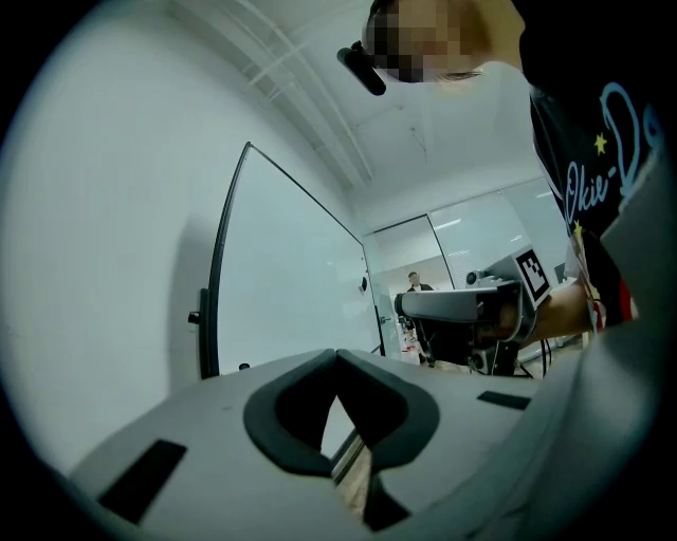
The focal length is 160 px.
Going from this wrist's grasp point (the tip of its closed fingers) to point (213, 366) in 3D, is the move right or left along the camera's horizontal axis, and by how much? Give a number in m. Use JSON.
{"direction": "left", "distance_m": 0.233}

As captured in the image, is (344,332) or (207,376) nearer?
(207,376)

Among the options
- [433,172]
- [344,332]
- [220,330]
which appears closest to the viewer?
[220,330]

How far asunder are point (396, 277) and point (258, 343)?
6.828ft

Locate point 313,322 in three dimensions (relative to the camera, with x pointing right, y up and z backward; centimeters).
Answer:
(-9.1, -18.3, -53.7)

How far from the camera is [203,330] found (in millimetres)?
221

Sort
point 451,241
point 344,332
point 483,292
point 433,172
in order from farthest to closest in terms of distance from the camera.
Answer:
point 433,172 → point 451,241 → point 344,332 → point 483,292

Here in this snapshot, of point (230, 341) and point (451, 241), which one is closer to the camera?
point (230, 341)

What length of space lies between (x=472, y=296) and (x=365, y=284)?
972 mm

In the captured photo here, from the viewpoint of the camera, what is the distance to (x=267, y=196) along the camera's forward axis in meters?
0.477

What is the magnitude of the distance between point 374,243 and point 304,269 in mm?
1926

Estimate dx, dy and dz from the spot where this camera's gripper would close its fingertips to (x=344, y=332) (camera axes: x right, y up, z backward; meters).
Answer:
(0.013, -0.232, -0.597)

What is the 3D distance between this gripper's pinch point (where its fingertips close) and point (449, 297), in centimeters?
9.8

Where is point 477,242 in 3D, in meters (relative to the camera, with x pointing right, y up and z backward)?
(1.706, 0.349, -1.602)

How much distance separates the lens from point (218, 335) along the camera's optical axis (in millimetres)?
252

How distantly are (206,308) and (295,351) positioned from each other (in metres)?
0.276

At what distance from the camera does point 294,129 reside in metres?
1.573

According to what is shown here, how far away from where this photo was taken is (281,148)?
4.041 ft

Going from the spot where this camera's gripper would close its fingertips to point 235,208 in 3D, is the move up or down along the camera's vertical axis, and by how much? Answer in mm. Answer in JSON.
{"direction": "up", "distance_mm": 216}

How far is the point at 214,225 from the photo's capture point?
544 mm

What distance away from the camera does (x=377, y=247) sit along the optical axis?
7.569 ft

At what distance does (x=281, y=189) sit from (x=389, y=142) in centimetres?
238.4

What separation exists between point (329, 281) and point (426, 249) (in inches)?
69.36

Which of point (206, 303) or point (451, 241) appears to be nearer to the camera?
point (206, 303)

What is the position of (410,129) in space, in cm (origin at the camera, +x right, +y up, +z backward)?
(105.7, 210.4, -179.2)

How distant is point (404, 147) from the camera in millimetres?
2050

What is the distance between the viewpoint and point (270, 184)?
502mm
